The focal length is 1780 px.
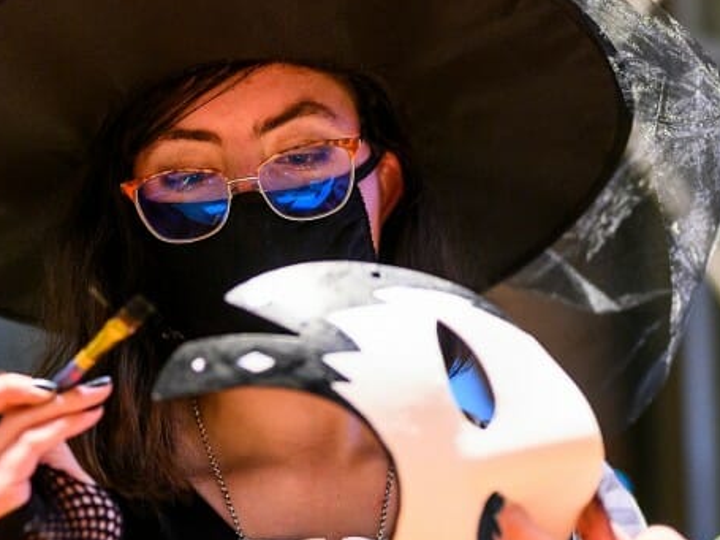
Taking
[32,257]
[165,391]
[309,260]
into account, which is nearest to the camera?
[165,391]

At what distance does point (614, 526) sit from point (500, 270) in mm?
394

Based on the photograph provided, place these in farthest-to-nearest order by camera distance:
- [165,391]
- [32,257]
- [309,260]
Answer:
1. [32,257]
2. [309,260]
3. [165,391]

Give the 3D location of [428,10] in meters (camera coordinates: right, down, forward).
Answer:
(0.05, -0.17, 1.19)

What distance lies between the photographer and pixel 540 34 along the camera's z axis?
3.96 feet

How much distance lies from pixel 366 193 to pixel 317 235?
80 mm

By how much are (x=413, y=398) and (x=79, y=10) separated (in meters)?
0.41

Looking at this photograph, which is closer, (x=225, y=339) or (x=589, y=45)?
(x=225, y=339)

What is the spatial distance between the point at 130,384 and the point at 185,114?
0.18 m

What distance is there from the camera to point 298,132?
3.77ft

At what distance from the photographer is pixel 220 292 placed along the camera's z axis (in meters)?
1.11

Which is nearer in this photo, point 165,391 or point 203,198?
point 165,391

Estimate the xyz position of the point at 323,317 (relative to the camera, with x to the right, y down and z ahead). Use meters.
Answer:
(-0.02, 0.02, 0.91)

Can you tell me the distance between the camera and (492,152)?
1.34 m

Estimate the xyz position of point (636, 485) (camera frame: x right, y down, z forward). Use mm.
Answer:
(495, 384, 3217)

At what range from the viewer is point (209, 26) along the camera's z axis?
116cm

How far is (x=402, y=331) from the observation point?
909 mm

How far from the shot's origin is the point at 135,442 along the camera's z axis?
1.17m

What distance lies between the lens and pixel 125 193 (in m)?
1.16

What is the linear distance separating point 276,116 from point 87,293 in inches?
7.4

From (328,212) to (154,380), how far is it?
0.18 meters

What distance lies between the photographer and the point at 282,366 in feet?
2.90
